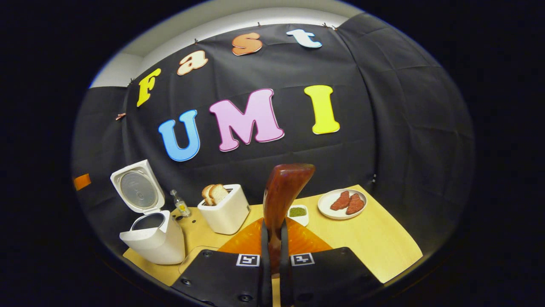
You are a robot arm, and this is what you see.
1. Depth to pixel (222, 72), please. Reply in plain English.
Pixel (222, 72) has a depth from the camera of 60.9 centimetres.
2. Depth to pixel (190, 69), please. Reply in plain English.
Pixel (190, 69) has a depth from the camera of 59.2 centimetres.
3. Depth to pixel (308, 196), please. Reply in plain English.
Pixel (308, 196) has a depth from the camera of 75.9 centimetres.
4. Depth to pixel (223, 85), please. Reply in plain English.
Pixel (223, 85) has a depth from the camera of 63.1 centimetres.
5. Depth to pixel (291, 114), please. Reply in plain English.
Pixel (291, 114) has a depth from the camera of 66.5 centimetres.
6. Depth to pixel (167, 220), please. Reply in plain English.
Pixel (167, 220) has a depth from the camera of 32.9 centimetres.
7. Please tell me the depth of pixel (272, 215) as seen from the camera. Reply in plain English.
From the lens, pixel (272, 215) is about 10.3 centimetres away.
